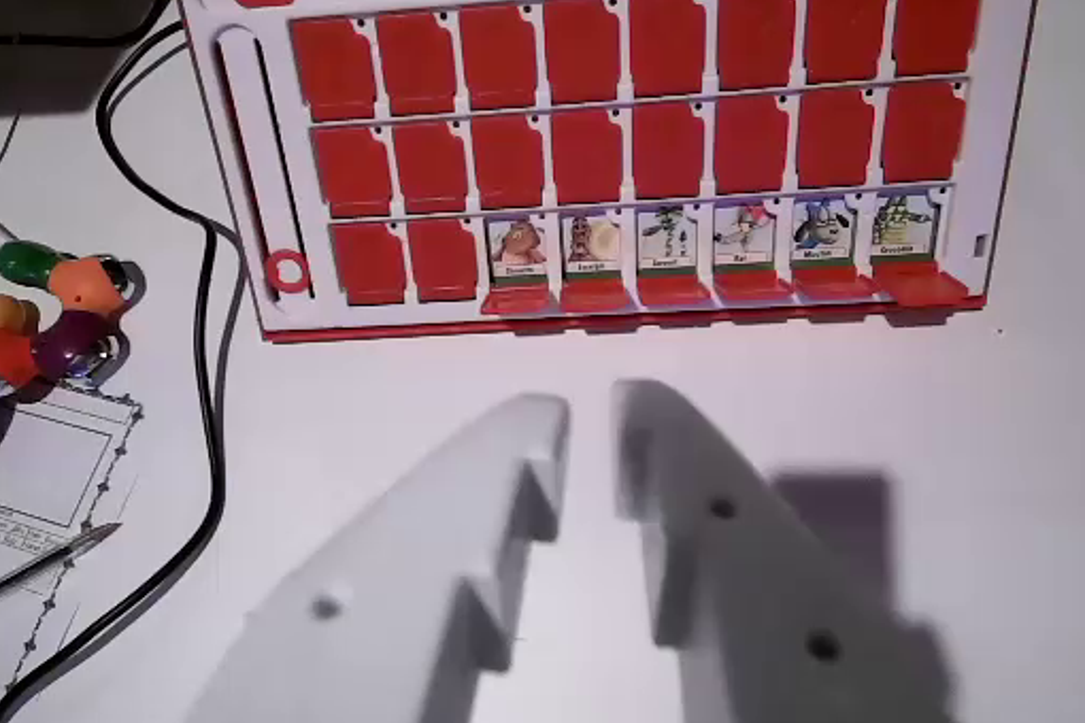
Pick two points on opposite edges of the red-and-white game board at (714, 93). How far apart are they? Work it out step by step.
Physical span ≈ 30.9 cm
Opposite edges: (203, 93), (1020, 93)
Span in the image = 1020 - 203 = 817 px
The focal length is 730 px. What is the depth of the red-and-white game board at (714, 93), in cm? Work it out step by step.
Depth = focal length * physical span / span in the image = 730 * 30.9 / 817 = 27.6 cm
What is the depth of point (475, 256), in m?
0.311
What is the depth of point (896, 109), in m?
0.280
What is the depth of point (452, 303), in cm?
31.9
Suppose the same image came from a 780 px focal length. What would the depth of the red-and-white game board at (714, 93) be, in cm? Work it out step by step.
Depth = focal length * physical span / span in the image = 780 * 30.9 / 817 = 29.5 cm
